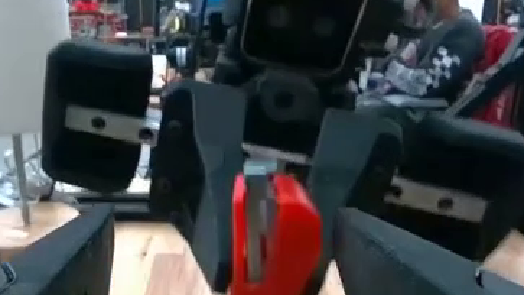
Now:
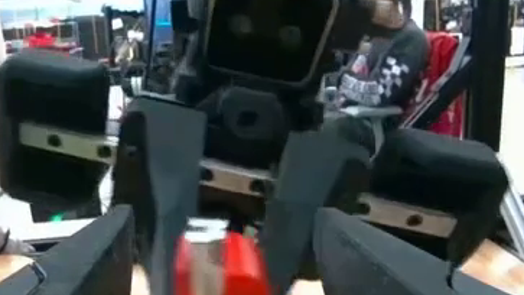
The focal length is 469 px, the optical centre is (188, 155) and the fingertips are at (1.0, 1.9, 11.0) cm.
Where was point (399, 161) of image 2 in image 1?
[431, 144]
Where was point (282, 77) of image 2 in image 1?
[316, 65]
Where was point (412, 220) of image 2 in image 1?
[443, 203]
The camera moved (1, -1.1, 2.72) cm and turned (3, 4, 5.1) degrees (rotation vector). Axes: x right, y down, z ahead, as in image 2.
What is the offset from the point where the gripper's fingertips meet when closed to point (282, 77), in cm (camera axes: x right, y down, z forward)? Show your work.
In image 1: (316, 65)
Lens distortion: small
With the camera's turn undone = (316, 65) rotated by (-3, -4, -5.1) degrees = (273, 82)
Parallax in x = 273 − 282 = -9 px, too small to triangulate
Depth ≈ 18.4 cm
Right of the camera = (x − centre x) × depth ÷ focal length = (282 − 188) × 18.4 ÷ 469 = 3.7 cm
Down from the camera = (y − centre y) × depth ÷ focal length = (77 − 155) × 18.4 ÷ 469 = -3.1 cm
From the fingertips = (right, down, depth) − fingertips = (3.7, -3.1, 18.4) − (1.0, 1.9, 11.0) = (2.7, -5.0, 7.4) cm
Would closing now pinch that exact spot? no
